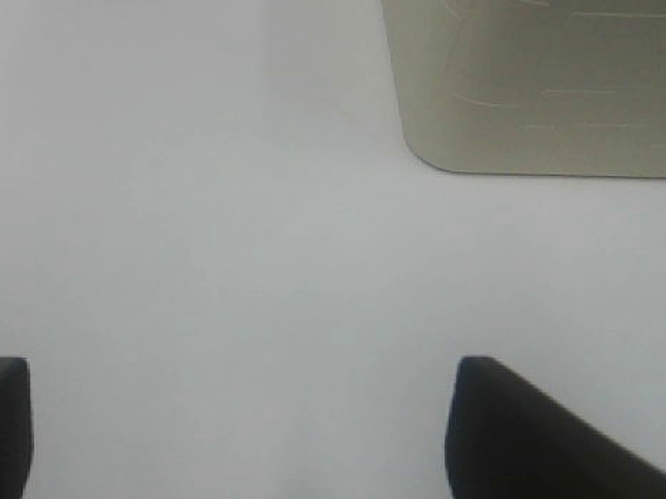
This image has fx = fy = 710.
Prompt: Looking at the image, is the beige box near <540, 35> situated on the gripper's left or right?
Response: right

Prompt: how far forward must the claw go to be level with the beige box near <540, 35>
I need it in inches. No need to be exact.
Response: 9

